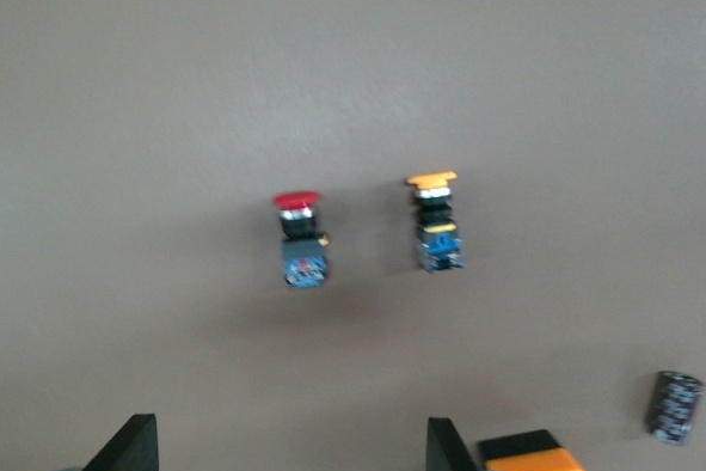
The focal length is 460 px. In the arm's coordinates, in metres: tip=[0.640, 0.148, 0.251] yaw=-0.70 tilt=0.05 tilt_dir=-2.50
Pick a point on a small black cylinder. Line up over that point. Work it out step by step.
Small black cylinder: pixel (673, 407)
Where the gripper would land: (314, 286)
Gap right in the picture ≈ 0.326 m
Gap up in the picture ≈ -0.122 m
Picture right, in the arm's axes = (cos(yaw), sin(yaw)) = (cos(-0.70), sin(-0.70)) = (0.765, -0.644)
Picture up, in the arm's axes = (-sin(yaw), cos(yaw)) = (0.644, 0.765)
Move = gap right · picture right + gap up · picture up = 0.326 · (0.765, -0.644) + (-0.122) · (0.644, 0.765) = (0.171, -0.303) m
Target = tip + move = (0.640, 0.148) + (0.171, -0.303) = (0.811, -0.155) m
Distance to move = √(0.171² + (-0.303)²) = 0.348 m
Lined up before the move (within 0.02 m)? 0.348 ≥ 0.02, so no
